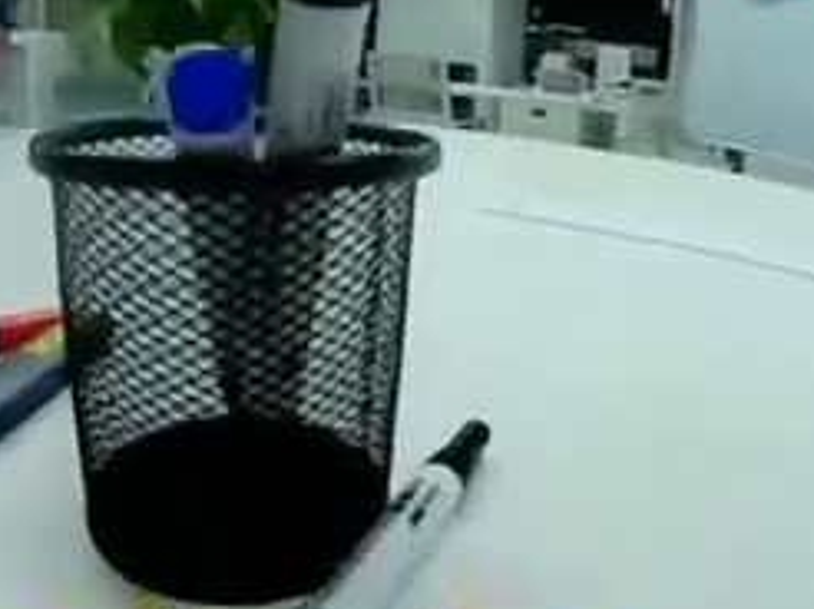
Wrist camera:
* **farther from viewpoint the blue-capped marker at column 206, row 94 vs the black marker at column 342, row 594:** black marker
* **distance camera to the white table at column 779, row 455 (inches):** 8
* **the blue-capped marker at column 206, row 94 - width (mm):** 14
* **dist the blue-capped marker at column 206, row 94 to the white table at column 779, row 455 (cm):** 22
